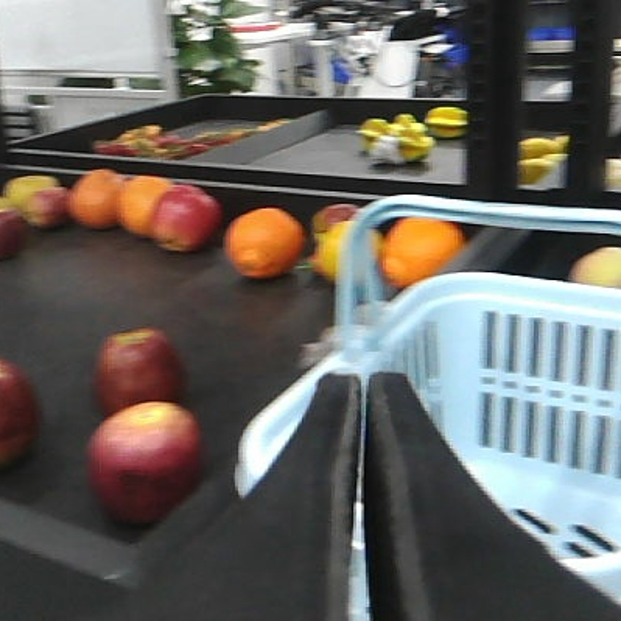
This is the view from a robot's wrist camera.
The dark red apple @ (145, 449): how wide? Around 7.8 cm, I'd say.
